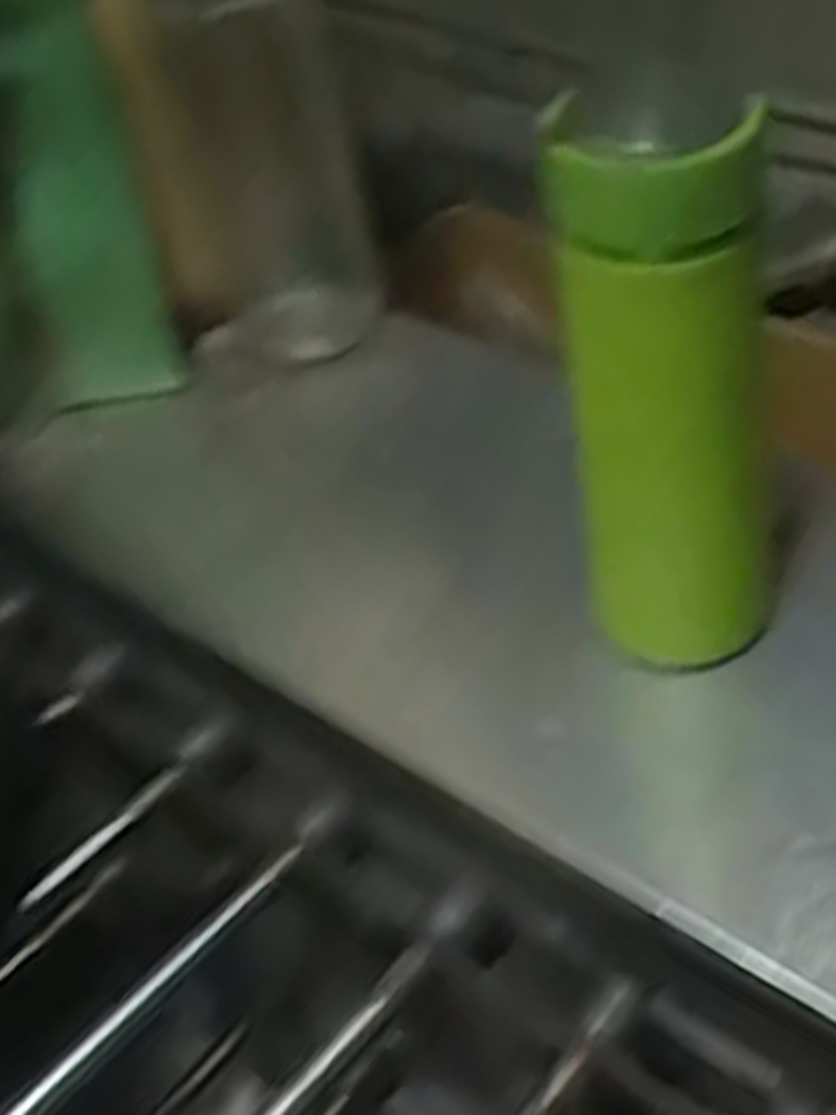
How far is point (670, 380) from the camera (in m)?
0.415
